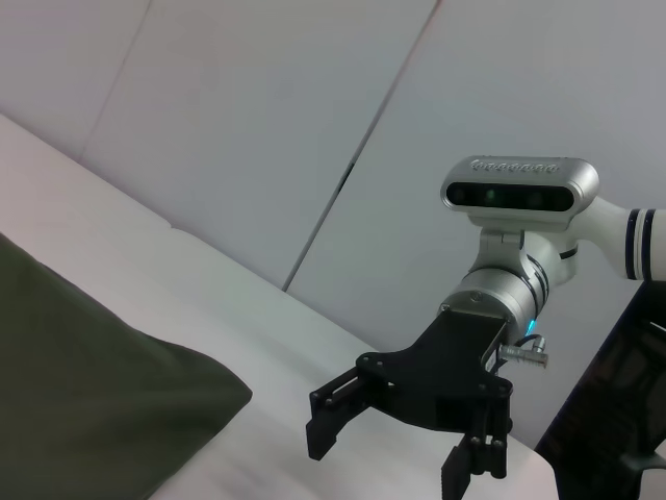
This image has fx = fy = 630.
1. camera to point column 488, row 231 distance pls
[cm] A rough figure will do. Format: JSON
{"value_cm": 47}
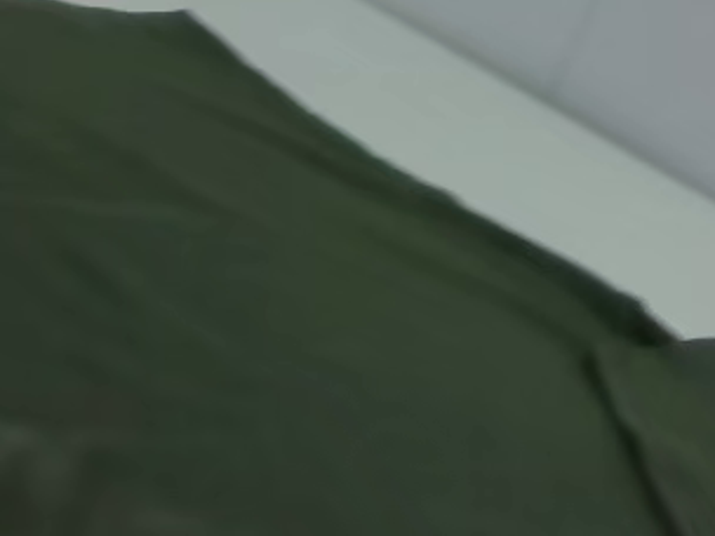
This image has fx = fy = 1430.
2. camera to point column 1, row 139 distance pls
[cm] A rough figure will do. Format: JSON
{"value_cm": 57}
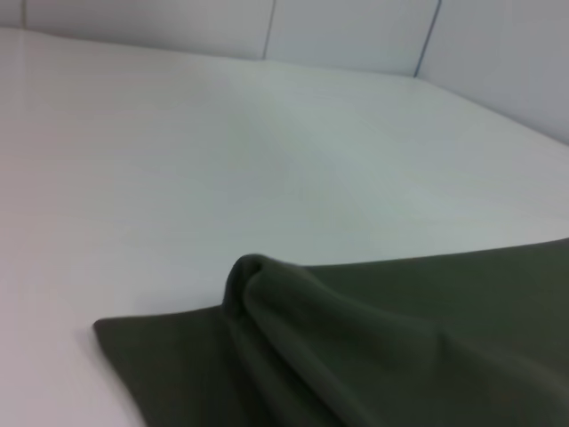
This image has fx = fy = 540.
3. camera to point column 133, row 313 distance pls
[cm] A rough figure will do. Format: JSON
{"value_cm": 30}
